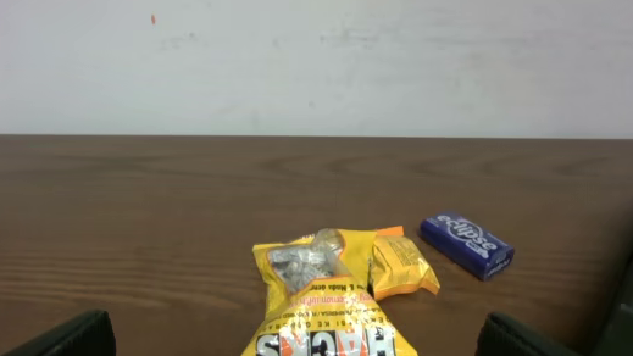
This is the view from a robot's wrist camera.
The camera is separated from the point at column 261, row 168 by 0.519 metres.
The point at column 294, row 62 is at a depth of 0.567 metres.
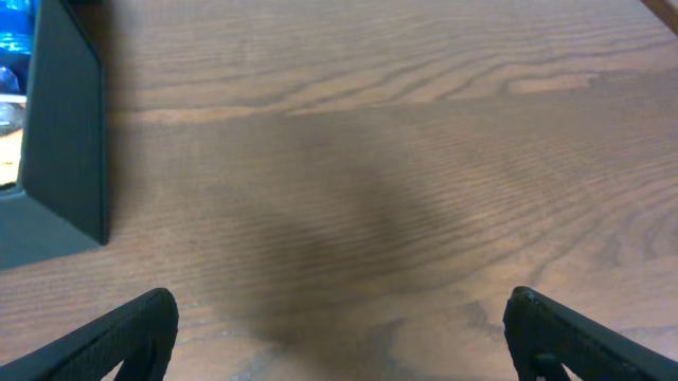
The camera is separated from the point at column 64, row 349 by 0.062 metres.
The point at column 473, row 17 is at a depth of 0.397 metres.
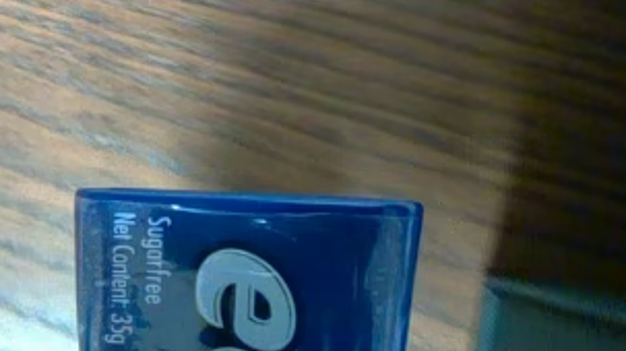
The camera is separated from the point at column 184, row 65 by 0.164 metres.
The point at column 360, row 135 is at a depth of 0.169 metres.
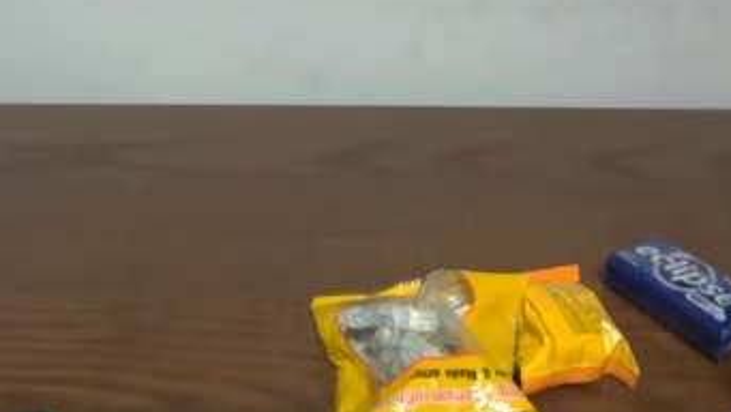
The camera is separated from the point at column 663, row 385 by 0.328 metres.
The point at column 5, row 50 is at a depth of 0.610 metres.
